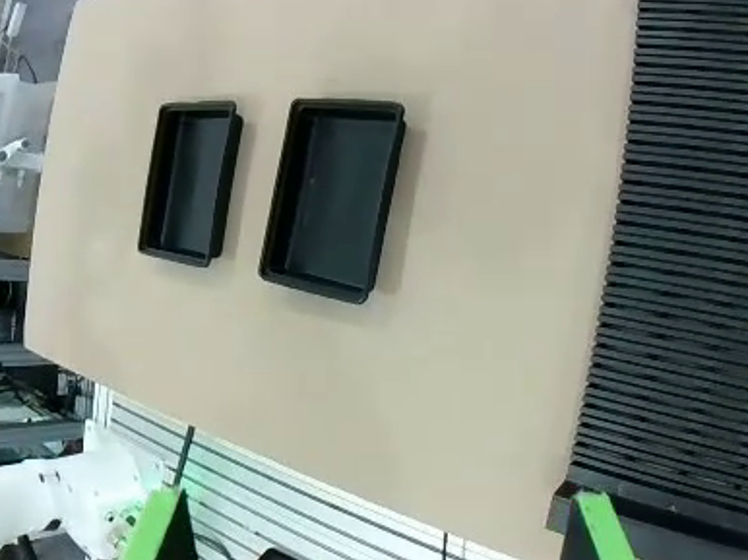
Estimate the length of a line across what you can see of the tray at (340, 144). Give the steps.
Actual span ≈ 19.2 cm
Edges: (313, 293), (350, 101)
Span in the image = sqrt((350 - 313)^2 + (293 - 101)^2) = 196 px
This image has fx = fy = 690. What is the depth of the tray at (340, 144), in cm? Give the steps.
Depth = focal length * actual span / span in the image = 690 * 19.2 / 196 = 67.6 cm
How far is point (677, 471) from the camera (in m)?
0.47
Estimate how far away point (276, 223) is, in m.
0.70
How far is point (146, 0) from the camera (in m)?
0.90
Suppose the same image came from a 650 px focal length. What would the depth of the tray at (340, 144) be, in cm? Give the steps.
Depth = focal length * actual span / span in the image = 650 * 19.2 / 196 = 63.7 cm
